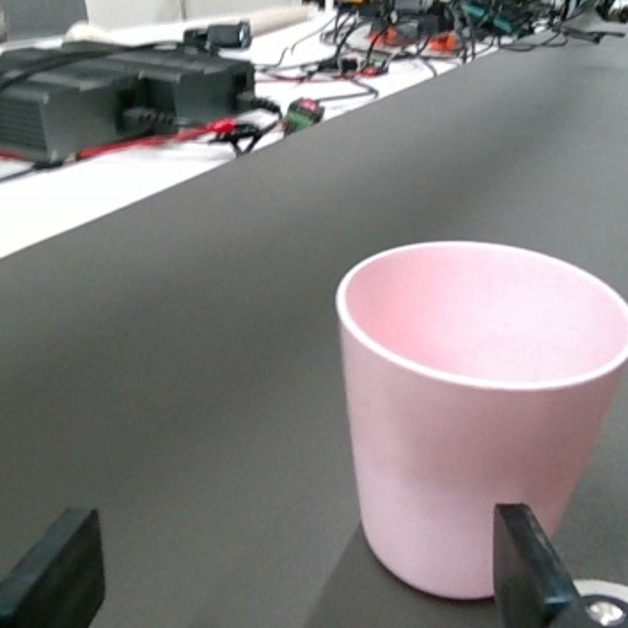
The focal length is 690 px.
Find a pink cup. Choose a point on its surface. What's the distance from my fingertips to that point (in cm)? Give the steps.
Where the fingertips would meet: at (301, 552), depth ≈ 16.4 cm
Pink cup: at (486, 352), depth ≈ 21.3 cm
Forward = object depth − fingertip depth = 21.3 − 16.4 = 4.9 cm
Right of the fingertips ≈ 5.4 cm
Down from the fingertips ≈ -4.4 cm
Total distance = √(forward² + right² + down²) = √(4.9² + 5.4² + (-4.4)²) = 8.5 cm
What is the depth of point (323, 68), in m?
0.977
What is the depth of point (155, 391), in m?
0.281
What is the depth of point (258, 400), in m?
0.277
